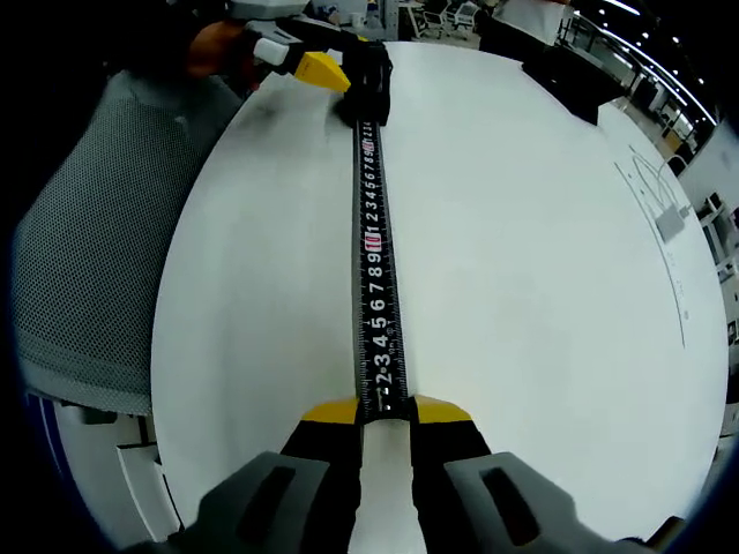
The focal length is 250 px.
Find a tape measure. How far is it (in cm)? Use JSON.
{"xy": [381, 357], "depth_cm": 12.1}
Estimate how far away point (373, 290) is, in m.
0.131
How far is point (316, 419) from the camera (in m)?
0.082
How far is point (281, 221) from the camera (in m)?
0.171
